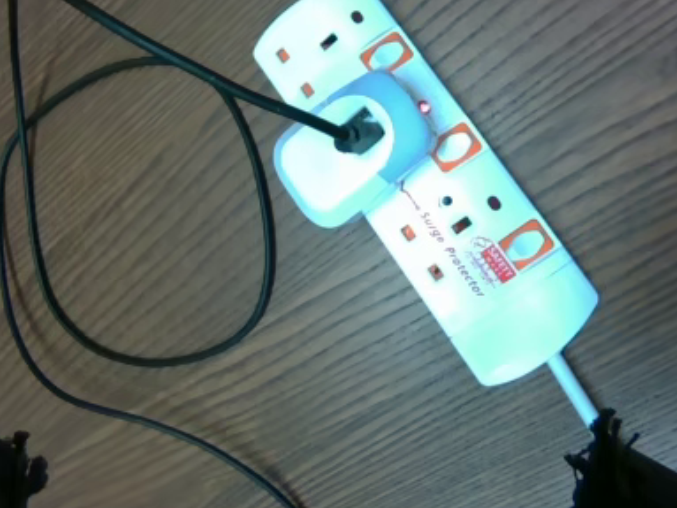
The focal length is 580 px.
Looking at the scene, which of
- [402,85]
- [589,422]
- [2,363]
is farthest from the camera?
[2,363]

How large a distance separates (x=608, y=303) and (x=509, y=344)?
5.2 cm

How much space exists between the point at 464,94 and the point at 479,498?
0.670ft

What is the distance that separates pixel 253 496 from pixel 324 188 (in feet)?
0.663

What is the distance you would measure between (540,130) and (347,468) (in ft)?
0.669

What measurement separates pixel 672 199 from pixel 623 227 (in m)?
0.023

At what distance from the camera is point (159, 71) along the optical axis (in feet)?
1.101

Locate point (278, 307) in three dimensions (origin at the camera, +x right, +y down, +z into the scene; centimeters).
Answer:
(-3.4, 3.0, 32.5)

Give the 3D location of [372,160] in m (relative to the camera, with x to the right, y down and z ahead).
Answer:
(0.014, -0.039, 0.240)

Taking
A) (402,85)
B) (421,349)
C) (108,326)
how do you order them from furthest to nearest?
1. (108,326)
2. (421,349)
3. (402,85)

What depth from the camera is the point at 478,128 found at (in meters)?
0.282

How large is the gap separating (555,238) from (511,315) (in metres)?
0.039

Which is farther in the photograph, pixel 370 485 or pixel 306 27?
pixel 370 485

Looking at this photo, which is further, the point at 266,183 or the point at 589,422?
the point at 266,183

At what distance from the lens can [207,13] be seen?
1.058ft

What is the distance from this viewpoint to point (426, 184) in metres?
0.266

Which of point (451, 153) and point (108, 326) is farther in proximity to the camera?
point (108, 326)

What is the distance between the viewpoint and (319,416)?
1.060 feet

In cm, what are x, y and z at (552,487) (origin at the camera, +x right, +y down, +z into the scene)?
(10.5, 11.5, 28.7)

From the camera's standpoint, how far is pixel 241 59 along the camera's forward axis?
1.044 ft

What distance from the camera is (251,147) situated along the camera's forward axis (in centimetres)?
31.9

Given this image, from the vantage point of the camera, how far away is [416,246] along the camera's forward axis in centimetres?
27.1

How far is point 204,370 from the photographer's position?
0.344 meters
